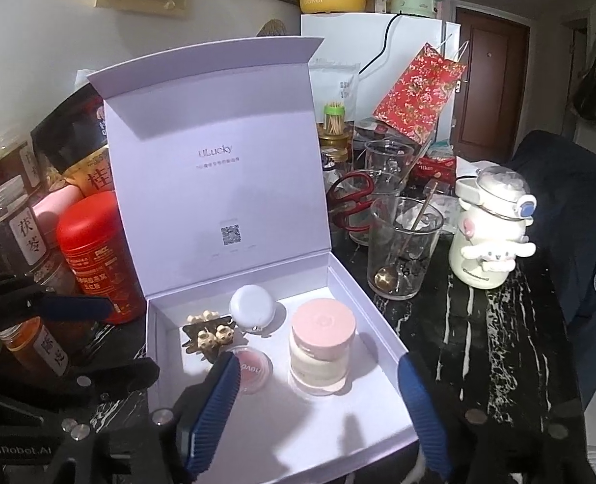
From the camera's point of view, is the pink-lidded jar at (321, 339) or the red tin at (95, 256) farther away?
The red tin is deeper.
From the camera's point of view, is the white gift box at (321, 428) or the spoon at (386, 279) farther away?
The spoon is deeper.
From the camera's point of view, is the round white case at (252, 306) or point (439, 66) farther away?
Point (439, 66) is deeper.
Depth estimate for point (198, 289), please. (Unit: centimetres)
Depth: 31.9 centimetres.
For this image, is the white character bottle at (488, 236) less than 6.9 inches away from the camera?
nope
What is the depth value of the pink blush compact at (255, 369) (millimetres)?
278 millimetres or so.
